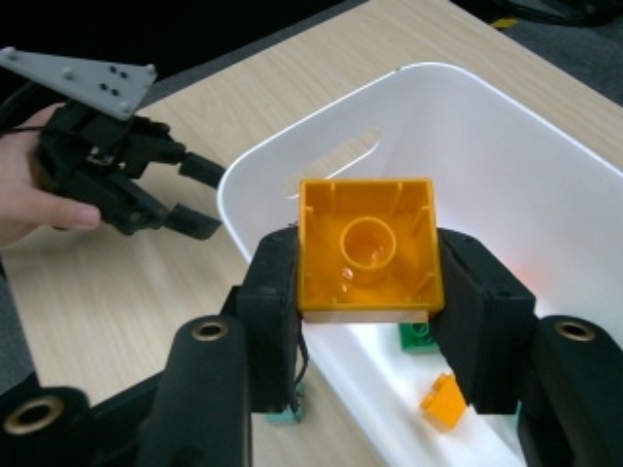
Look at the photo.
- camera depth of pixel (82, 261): 39 cm.
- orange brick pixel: (366, 246)
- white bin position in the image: (540, 166)
